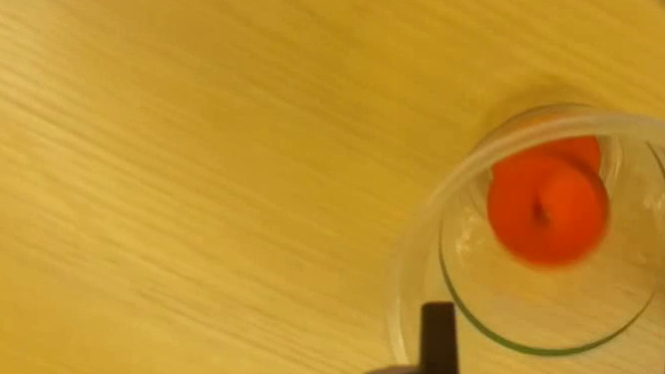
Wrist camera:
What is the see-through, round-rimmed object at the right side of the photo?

It is a clear container, like a cup or jar.

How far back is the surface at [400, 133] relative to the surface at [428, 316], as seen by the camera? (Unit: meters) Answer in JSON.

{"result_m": 0.115}

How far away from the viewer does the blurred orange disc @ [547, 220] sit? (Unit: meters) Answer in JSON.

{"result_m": 0.234}

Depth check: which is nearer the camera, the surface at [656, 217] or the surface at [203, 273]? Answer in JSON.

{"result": "surface at [656, 217]"}

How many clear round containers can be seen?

There is one clear round container.

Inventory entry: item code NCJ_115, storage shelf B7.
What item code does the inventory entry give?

The item code is NCJ_115.

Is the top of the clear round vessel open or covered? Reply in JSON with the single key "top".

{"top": "open"}

